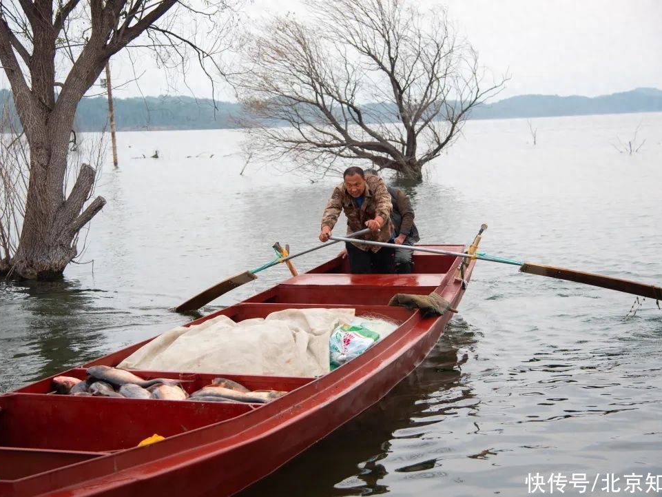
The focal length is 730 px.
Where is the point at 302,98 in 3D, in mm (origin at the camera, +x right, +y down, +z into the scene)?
(-1083, -5621, 27158)

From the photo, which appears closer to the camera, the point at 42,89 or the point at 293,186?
the point at 42,89

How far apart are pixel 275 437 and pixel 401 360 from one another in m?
1.87

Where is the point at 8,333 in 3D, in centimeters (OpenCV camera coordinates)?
(-414, 110, 925)

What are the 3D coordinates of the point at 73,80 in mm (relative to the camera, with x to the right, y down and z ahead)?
(-4211, -2736, 11803)

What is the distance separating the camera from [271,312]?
7.18 m

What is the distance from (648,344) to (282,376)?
4.74 metres

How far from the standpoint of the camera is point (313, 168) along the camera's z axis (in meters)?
30.3

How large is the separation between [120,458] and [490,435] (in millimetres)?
3100

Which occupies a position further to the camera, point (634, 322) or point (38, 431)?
point (634, 322)

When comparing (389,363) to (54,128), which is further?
(54,128)

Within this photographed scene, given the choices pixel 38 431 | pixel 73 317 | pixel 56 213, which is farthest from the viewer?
pixel 56 213

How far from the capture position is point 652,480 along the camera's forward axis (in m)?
4.96

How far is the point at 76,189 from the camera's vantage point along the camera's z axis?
12.2 m

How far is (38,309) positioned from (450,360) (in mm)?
6239

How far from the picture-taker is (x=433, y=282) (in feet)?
27.7

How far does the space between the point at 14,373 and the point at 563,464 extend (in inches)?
217

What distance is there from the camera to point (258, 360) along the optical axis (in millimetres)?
5555

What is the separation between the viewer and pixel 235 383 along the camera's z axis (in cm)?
511

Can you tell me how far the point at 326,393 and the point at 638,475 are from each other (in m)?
2.22

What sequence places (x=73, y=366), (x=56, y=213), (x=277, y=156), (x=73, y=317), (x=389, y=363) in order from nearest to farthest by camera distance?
(x=389, y=363), (x=73, y=366), (x=73, y=317), (x=56, y=213), (x=277, y=156)

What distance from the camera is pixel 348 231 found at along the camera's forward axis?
956cm

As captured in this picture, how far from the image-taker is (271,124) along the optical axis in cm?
2790
